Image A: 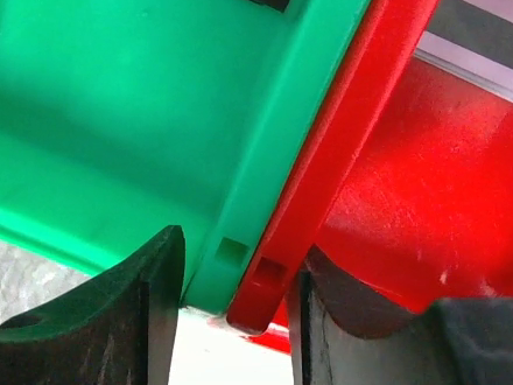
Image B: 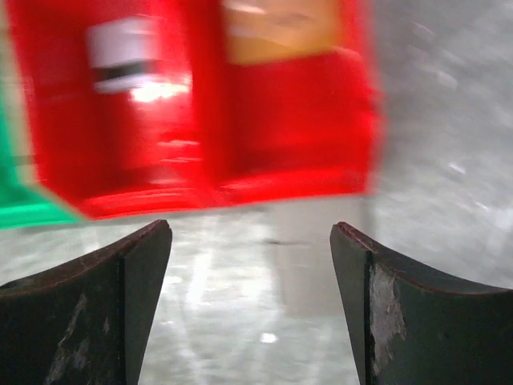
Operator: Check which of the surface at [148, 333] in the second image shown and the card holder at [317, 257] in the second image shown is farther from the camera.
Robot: My answer is the card holder at [317, 257] in the second image shown.
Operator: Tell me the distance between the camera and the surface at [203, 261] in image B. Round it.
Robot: Maybe 30 centimetres.
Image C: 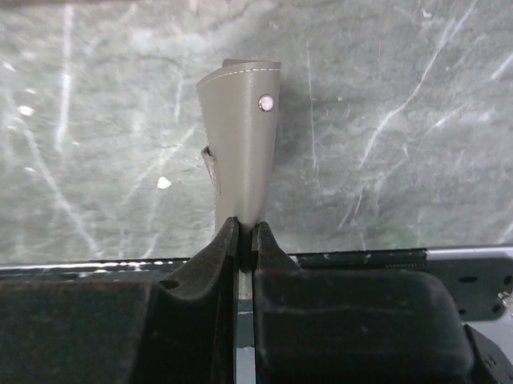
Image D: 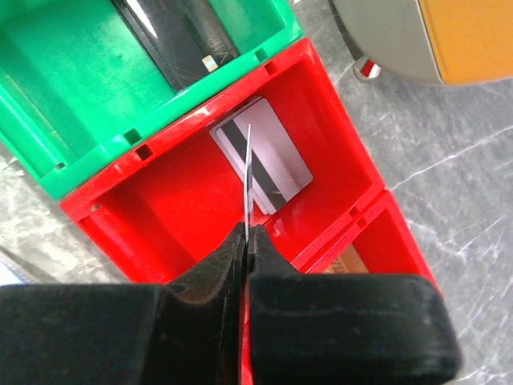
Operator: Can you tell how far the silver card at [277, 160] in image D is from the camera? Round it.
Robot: I'd say 27 centimetres.
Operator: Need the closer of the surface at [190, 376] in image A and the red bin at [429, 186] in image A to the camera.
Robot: The red bin at [429, 186] in image A, it seems.
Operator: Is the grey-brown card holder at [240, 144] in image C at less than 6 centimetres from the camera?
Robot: No.
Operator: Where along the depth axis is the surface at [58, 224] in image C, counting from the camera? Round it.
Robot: The depth is 26 centimetres.
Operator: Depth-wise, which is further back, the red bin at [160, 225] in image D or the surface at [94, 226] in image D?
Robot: The red bin at [160, 225] in image D sits farther back.
